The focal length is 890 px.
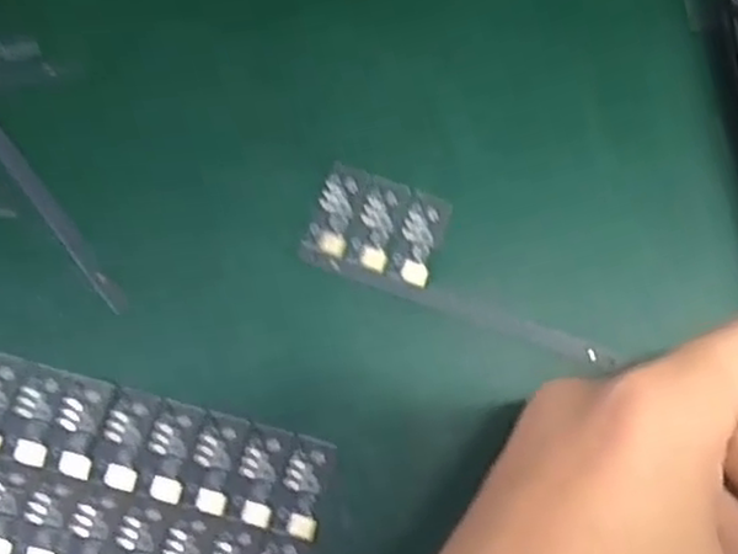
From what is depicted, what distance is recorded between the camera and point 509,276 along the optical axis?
0.812ft

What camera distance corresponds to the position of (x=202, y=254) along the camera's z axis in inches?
9.89

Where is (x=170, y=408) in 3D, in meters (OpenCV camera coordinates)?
(-0.052, 0.035, 0.239)

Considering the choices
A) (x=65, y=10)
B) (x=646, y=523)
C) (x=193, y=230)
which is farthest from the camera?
(x=65, y=10)

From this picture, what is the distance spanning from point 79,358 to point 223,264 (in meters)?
0.04

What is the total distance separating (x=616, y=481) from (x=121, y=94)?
183 millimetres

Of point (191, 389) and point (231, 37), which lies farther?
point (231, 37)

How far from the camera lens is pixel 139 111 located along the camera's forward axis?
26.9cm

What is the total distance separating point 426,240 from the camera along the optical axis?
251 mm

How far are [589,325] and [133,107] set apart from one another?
14.5cm

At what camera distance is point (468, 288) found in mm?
247

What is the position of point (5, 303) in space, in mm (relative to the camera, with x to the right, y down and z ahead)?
(-96, 8, 248)

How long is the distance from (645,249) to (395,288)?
0.232 feet

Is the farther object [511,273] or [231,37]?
[231,37]

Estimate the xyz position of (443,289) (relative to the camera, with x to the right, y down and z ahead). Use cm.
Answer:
(2.1, 0.4, 24.7)

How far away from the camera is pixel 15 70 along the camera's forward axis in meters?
0.27

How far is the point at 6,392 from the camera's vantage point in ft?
0.80

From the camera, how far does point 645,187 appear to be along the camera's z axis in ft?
0.81

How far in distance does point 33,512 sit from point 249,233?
0.09 meters

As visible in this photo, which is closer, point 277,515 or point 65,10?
point 277,515

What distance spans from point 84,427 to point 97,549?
1.24 inches

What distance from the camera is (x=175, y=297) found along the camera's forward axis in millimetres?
247

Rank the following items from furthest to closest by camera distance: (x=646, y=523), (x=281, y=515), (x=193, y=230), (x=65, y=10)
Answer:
(x=65, y=10), (x=193, y=230), (x=281, y=515), (x=646, y=523)
